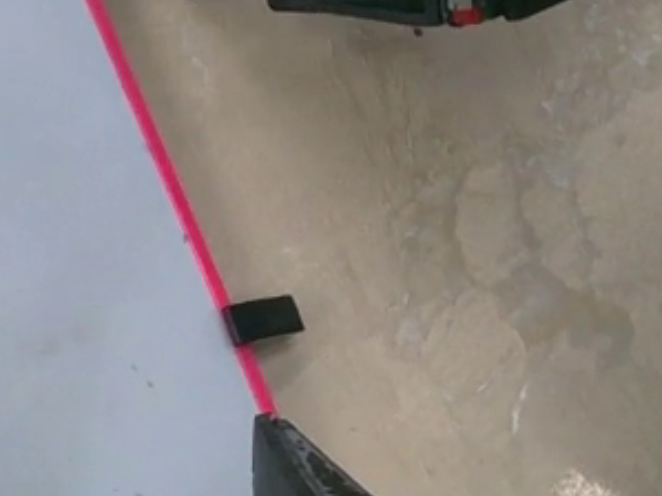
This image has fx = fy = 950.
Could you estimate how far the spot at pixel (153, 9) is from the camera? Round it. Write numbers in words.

thirty-five centimetres

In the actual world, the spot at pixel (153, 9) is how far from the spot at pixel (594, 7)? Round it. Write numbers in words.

sixteen centimetres

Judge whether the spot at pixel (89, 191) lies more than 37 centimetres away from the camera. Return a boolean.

false

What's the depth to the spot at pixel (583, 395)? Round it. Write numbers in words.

thirty-five centimetres

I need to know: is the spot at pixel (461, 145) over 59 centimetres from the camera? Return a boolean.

false

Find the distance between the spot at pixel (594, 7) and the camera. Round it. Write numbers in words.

thirty-eight centimetres

